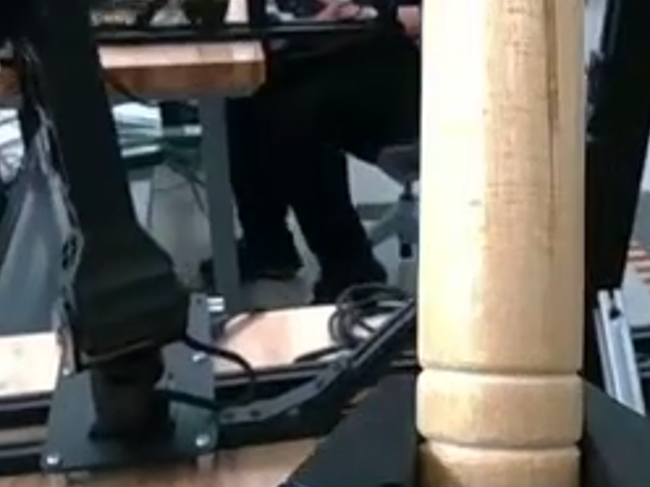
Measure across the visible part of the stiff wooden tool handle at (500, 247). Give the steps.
Physical size ≈ 1.8 cm
Endpoints: (420, 247), (583, 249)
Size in the image = √((583 − 420)² + (249 − 247)²) = 163 px
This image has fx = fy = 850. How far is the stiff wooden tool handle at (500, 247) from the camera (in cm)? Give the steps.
Depth = focal length × physical size / size in the image = 850 × 1.8 / 163 = 9.4 cm
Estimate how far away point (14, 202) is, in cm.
240.1
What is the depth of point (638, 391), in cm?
66.1
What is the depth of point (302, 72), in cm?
175.9
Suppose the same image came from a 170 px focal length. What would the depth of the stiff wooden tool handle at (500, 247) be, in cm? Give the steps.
Depth = focal length × physical size / size in the image = 170 × 1.8 / 163 = 1.9 cm
